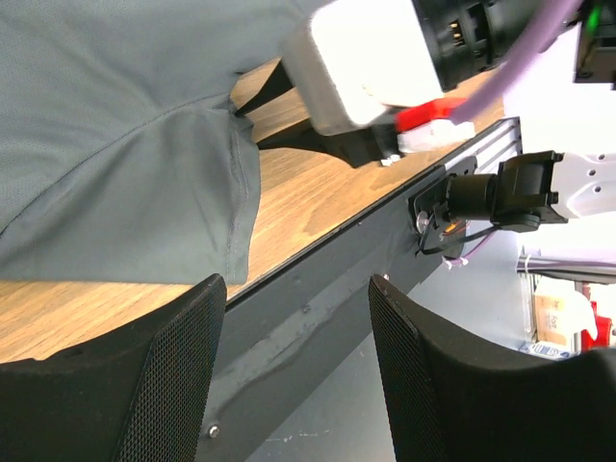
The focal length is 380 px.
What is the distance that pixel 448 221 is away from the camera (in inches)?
20.57

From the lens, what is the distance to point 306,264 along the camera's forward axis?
13.86 inches

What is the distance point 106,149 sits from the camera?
0.22 metres

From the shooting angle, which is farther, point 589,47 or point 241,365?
point 241,365

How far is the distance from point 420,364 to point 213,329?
3.04 inches

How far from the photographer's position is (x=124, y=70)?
22.8cm

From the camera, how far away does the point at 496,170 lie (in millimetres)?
667

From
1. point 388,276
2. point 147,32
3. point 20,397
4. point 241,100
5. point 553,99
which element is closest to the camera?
point 20,397

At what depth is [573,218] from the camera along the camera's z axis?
0.40 meters

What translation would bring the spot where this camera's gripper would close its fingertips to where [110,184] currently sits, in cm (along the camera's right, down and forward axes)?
(-11.5, -5.0, 7.7)

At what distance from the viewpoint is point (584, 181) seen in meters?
0.38

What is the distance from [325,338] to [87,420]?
1.070 feet

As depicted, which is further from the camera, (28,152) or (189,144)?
(189,144)

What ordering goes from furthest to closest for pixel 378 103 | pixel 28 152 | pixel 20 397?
pixel 28 152, pixel 378 103, pixel 20 397

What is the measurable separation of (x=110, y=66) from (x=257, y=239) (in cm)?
15.5

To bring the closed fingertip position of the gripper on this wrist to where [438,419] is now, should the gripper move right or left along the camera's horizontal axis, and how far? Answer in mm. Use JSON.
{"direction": "right", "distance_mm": 30}

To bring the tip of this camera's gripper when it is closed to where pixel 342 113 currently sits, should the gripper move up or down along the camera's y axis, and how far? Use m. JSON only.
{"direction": "up", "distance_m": 0.061}

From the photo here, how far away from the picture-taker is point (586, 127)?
0.65m

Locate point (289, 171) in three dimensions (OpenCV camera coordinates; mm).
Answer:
(-18, -55, 328)

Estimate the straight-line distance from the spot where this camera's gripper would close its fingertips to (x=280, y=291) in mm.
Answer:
186

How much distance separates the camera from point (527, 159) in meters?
0.43

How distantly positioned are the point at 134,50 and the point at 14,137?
3.39 inches

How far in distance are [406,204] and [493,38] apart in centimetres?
28.6

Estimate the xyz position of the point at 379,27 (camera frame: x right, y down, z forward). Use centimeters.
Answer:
(2.3, -6.9, 12.4)

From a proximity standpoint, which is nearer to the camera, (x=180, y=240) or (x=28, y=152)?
(x=28, y=152)

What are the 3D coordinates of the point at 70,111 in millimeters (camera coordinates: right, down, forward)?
(-135, -70, 209)

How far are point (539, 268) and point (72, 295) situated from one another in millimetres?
816
